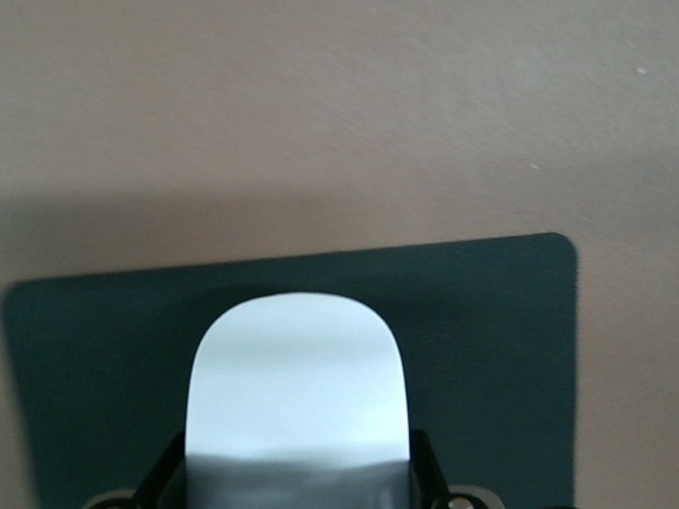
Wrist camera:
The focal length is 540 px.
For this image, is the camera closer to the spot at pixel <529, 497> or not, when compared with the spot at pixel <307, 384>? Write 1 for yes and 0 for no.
0
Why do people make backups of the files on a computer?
Backups let them recover their files if the originals are lost or damaged.
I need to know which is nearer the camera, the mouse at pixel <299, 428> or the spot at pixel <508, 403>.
The mouse at pixel <299, 428>.
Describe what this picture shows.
A smooth white computer mouse sits between the gripper's fingers over a dark mat on a plain beige surface.
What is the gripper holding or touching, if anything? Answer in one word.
Mouse
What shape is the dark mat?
It is a rectangle with rounded corners.
